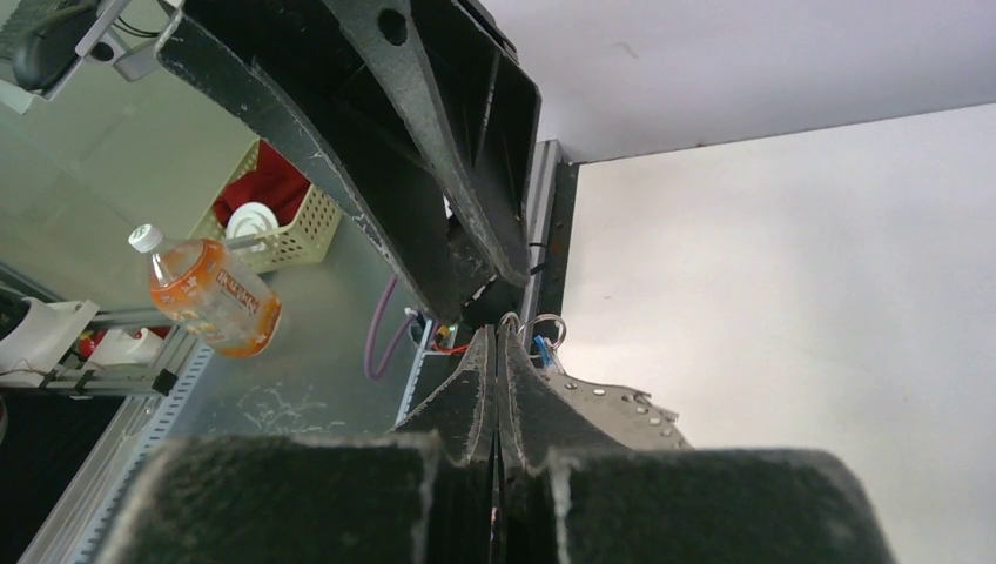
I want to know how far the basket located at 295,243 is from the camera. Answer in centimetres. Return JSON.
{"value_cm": 72.2}
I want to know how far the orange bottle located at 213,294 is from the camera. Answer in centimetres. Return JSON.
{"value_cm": 59.3}
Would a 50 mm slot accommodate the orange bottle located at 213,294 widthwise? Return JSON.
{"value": false}
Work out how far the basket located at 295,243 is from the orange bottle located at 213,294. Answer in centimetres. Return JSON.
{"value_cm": 15.3}
